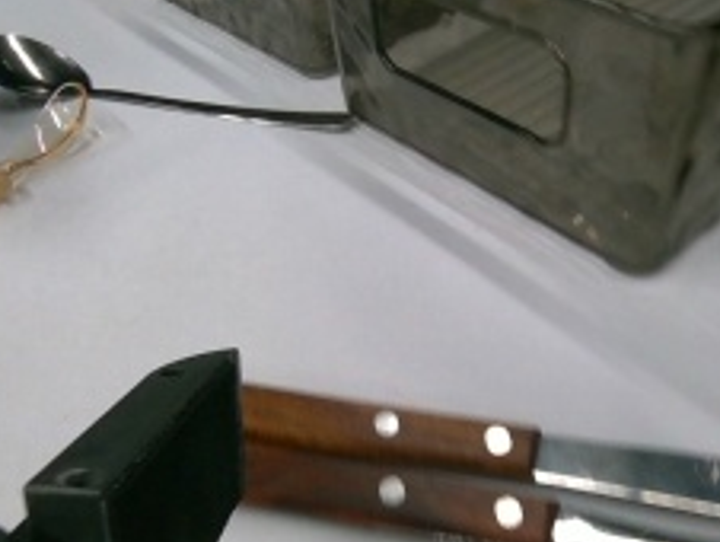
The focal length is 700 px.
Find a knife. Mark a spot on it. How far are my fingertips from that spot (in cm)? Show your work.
Where the fingertips would meet: at (480, 378), depth: about 11.2 cm
Knife: at (301, 422), depth: about 17.0 cm
Forward = object depth - fingertip depth = 17.0 - 11.2 = 5.8 cm
Right of the fingertips: about -3.9 cm
Down from the fingertips: about 1.4 cm
Straight-line distance = sqrt(forward^2 + right^2 + down^2) = sqrt(5.8^2 + (-3.9)^2 + 1.4^2) = 7.1 cm
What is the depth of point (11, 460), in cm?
18.3
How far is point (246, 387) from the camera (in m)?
0.18
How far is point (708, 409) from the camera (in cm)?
17.4
